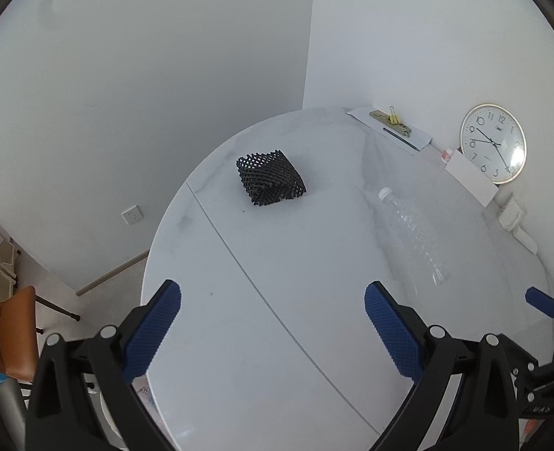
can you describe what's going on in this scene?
a gripper is reaching over a big white table with a rounded end, set against plain pale walls. there's a crumpled dark patterned cloth, a clear bottle lying on its side and a round clock on the table, plus a few smaller things near the wall. part of a brown chair shows at the left edge.
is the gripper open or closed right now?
it's open, with its blue-padded fingers spread well apart.
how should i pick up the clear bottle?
grip it gently around the middle of its body so it doesn't get crushed or roll away.
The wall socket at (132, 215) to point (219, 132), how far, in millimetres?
583 mm
